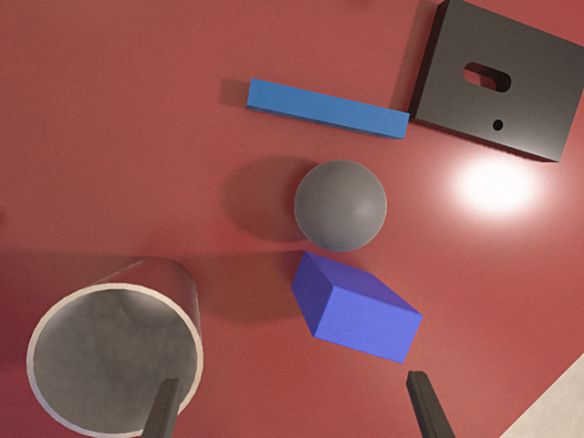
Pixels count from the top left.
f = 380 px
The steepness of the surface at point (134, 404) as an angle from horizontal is 83 deg.
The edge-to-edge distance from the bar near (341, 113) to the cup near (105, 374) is 127 millimetres.
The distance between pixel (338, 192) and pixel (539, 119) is 192 millimetres.
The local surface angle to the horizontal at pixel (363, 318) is 0 deg.
